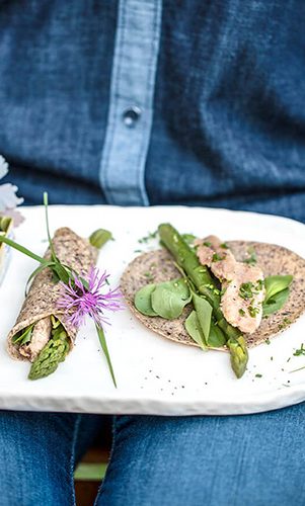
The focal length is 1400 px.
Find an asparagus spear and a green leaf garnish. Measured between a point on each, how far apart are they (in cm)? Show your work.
Asparagus spear: at (205, 290), depth ≈ 86.9 cm
Green leaf garnish: at (203, 314), depth ≈ 84.4 cm
Difference across the image ≈ 1.4 cm
Depth difference = 86.9 - 84.4 = 2.5 cm
Straight-line distance = √(difference across the image² + depth difference²) = √(1.4² + 2.5²) = 2.9 cm
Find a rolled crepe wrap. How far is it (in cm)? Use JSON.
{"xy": [51, 289], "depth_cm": 85.7}
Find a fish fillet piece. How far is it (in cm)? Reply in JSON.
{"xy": [234, 283], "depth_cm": 86.3}
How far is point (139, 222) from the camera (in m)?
0.97
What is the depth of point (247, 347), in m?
0.83
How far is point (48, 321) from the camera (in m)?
0.84
